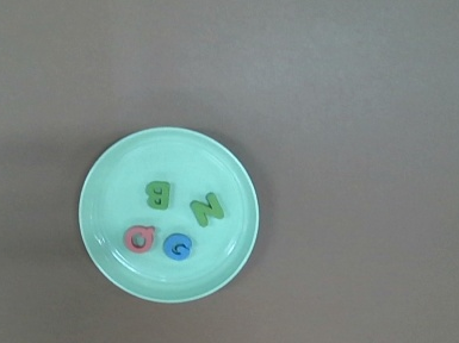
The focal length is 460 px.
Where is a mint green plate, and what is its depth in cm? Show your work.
Pixel: (184, 160)
Endpoints: (79, 214), (258, 214)
Size in pixels = 258 - 79 = 179 px
Actual size ≈ 19.7 cm
Depth = focal length * actual size / size in pixels = 460 * 19.7 / 179 = 50.6 cm
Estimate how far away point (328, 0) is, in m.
0.468
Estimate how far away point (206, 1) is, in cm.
47.1
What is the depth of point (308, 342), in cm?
57.6
